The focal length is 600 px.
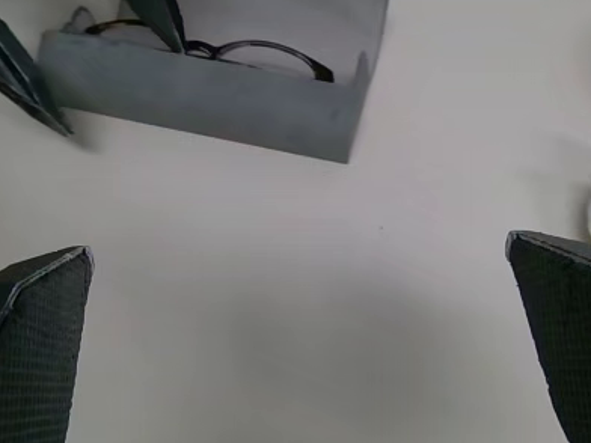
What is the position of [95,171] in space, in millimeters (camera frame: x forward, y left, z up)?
(274, 94, 24)

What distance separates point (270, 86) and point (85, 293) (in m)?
0.180

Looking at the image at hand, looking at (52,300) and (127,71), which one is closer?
(52,300)

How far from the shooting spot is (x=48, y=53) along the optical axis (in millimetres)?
272

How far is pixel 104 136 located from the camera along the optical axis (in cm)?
29.0

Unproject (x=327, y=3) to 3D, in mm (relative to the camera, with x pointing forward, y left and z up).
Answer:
(316, -17, 114)

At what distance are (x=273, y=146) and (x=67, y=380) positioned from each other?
205 mm

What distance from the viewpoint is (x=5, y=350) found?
6.5 centimetres

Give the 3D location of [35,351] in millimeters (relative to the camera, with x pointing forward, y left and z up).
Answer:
(74, 33, -17)

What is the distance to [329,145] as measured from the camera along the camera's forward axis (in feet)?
0.900

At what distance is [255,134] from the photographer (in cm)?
27.7

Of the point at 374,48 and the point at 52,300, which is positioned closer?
the point at 52,300

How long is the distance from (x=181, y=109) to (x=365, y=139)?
0.298ft

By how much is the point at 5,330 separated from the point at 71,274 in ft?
0.091

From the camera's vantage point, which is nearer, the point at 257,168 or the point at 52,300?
the point at 52,300

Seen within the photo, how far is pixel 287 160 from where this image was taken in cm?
28.6

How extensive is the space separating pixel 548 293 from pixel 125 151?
230 millimetres

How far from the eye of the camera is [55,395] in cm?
8.1

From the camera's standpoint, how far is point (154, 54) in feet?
0.874

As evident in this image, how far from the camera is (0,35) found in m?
0.233

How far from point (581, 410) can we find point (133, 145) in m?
0.243
